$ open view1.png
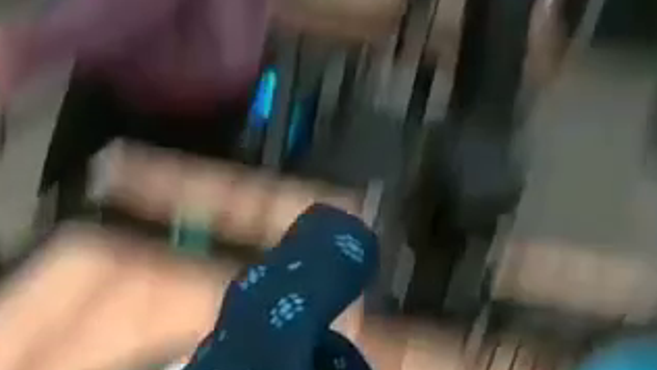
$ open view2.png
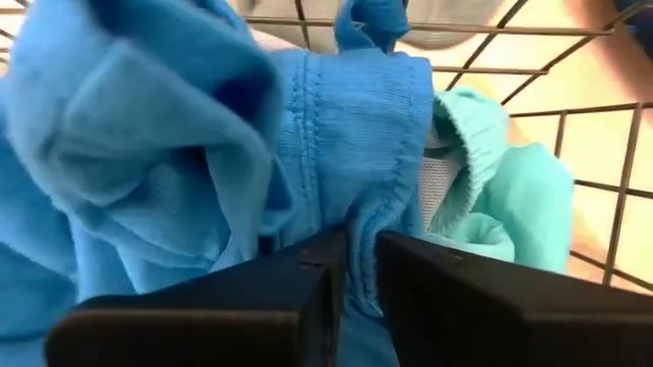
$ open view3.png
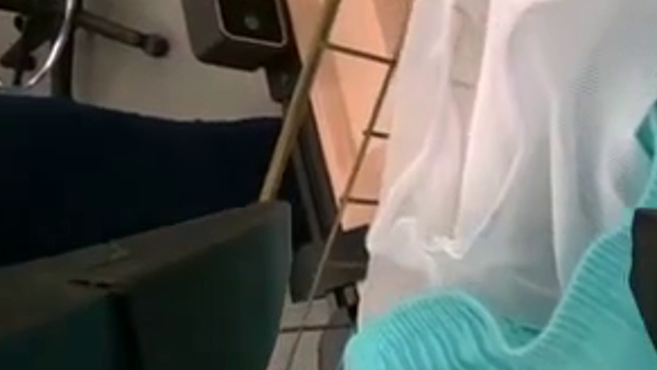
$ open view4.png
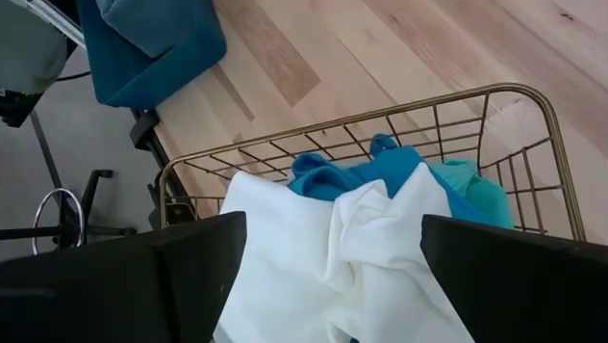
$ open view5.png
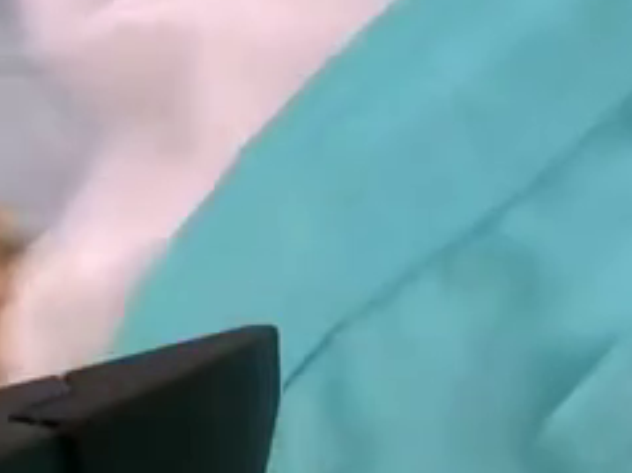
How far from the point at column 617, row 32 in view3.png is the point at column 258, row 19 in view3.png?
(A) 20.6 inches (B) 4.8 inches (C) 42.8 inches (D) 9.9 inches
D
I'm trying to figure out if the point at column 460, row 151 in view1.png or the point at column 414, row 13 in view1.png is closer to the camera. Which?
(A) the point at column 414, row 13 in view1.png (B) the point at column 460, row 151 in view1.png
B
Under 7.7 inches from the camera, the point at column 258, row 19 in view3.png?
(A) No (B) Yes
A
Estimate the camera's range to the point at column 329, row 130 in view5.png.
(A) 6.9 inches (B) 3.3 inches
A
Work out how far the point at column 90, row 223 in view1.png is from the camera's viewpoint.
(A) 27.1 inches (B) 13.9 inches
A
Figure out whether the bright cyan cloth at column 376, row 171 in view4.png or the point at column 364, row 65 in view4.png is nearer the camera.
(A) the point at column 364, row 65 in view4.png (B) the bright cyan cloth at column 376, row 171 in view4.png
B
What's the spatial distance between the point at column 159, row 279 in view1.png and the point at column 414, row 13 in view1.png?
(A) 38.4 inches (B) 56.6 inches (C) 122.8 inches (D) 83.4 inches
B
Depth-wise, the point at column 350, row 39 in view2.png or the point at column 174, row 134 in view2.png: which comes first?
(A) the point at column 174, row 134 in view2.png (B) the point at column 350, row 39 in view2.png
A
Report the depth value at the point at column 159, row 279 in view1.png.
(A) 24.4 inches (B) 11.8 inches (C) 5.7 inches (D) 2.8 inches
A
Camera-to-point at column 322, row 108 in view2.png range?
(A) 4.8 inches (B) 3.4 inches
B
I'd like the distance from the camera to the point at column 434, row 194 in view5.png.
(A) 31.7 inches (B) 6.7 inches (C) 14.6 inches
B
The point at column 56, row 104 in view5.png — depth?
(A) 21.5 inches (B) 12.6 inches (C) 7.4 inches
B
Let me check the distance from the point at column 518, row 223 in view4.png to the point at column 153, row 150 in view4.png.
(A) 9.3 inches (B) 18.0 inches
B
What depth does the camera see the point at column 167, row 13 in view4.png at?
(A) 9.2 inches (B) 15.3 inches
B
